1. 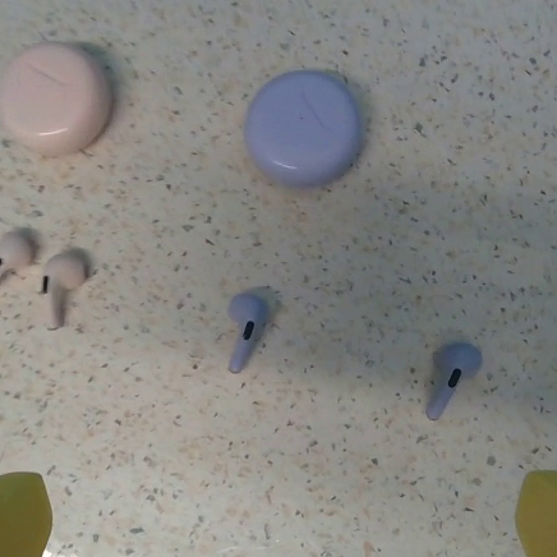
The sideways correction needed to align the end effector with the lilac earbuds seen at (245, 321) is 13 millimetres left.
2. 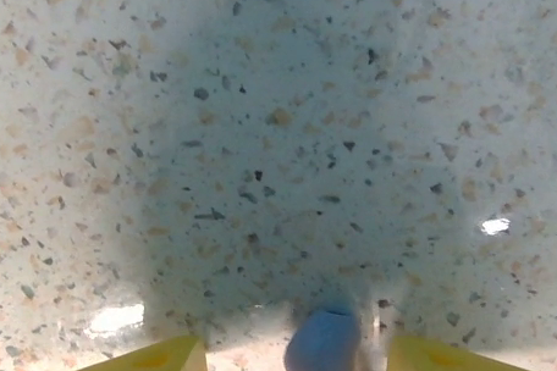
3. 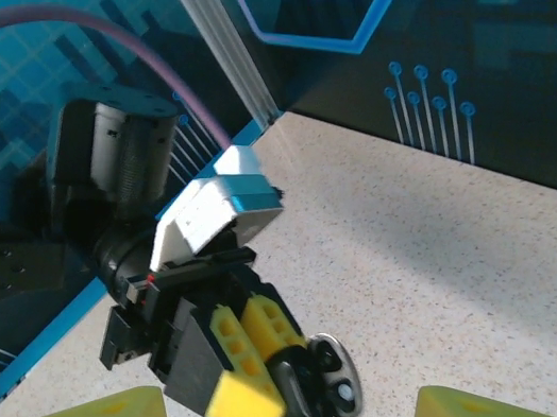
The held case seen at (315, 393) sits 211 millimetres from the camera.
